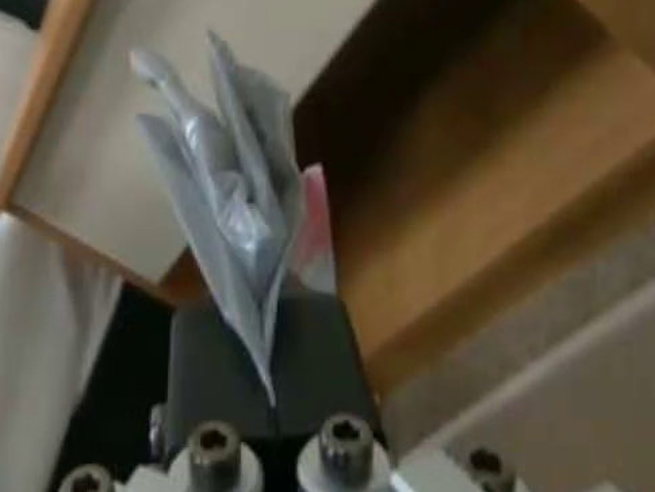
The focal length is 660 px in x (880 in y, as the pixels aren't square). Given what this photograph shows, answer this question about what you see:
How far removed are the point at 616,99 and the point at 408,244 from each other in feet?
0.70

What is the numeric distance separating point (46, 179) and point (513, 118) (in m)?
0.41

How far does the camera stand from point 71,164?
49.4 centimetres

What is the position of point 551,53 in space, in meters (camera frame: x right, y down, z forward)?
(0.187, -0.124, 0.603)

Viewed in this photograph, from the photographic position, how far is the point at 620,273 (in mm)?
577

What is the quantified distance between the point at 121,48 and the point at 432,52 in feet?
1.33

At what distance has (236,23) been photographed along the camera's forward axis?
16.44 inches

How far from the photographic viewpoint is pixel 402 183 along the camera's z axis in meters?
0.72

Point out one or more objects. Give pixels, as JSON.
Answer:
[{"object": "garbage bag", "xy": [234, 194]}]

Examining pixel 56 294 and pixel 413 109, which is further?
pixel 413 109

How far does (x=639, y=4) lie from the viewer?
18.21 inches

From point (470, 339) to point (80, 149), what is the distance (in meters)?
0.39

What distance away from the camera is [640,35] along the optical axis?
0.45m

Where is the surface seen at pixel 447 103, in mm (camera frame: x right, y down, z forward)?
(117, -108, 695)

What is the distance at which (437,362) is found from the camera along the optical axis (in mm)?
697

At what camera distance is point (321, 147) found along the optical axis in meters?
0.85

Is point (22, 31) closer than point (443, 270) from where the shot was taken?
No

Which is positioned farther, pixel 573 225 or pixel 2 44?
pixel 2 44
